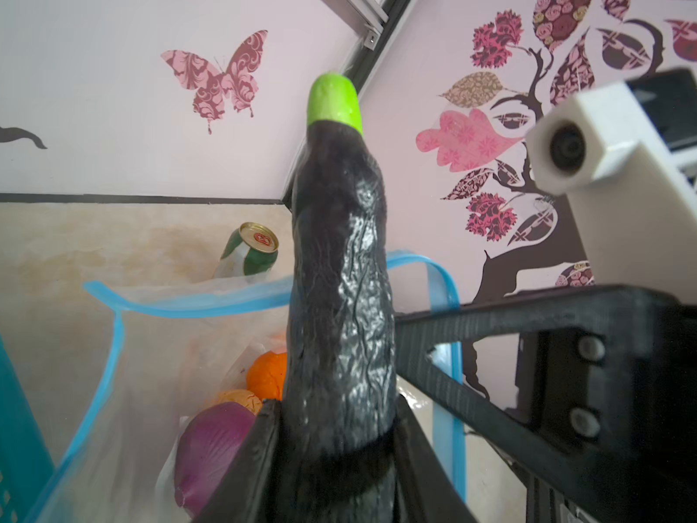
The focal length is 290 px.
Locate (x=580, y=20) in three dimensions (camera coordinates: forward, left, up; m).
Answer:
(0.459, -0.355, 0.347)

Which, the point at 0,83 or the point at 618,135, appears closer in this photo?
the point at 618,135

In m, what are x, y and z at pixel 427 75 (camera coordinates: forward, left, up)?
(0.581, -0.155, 0.347)

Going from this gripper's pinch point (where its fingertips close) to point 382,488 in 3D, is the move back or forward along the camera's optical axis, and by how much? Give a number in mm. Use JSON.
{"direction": "back", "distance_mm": 20}

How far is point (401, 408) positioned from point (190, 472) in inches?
7.87

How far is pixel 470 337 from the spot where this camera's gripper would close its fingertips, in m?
0.055

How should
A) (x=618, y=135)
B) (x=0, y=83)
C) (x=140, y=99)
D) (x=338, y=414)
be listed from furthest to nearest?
(x=140, y=99) → (x=0, y=83) → (x=618, y=135) → (x=338, y=414)

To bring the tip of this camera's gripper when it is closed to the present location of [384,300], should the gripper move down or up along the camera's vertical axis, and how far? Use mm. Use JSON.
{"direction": "up", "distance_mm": 37}

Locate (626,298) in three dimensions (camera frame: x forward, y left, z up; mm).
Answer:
(96, -84, -10)

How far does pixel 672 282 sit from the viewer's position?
109 millimetres

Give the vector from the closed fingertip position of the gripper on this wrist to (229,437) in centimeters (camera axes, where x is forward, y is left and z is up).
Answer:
(12.0, 8.1, -7.4)

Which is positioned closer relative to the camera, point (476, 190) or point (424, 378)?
point (424, 378)

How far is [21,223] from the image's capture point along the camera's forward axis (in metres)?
0.314

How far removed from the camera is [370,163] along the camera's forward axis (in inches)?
3.49

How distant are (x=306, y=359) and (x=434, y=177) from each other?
581 mm

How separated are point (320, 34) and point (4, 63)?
0.459m

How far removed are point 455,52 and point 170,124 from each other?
0.526m

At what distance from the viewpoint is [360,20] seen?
565mm

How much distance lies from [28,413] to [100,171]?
0.394 meters

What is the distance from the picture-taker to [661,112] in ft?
0.346

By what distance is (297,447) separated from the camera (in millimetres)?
75

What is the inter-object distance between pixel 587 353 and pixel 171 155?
1.906 feet

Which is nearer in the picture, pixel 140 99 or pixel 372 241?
pixel 372 241

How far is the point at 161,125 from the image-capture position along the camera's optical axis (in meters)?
0.444

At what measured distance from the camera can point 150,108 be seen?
419mm

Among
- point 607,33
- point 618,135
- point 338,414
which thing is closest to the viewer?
point 338,414

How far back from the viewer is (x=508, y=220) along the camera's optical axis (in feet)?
1.785
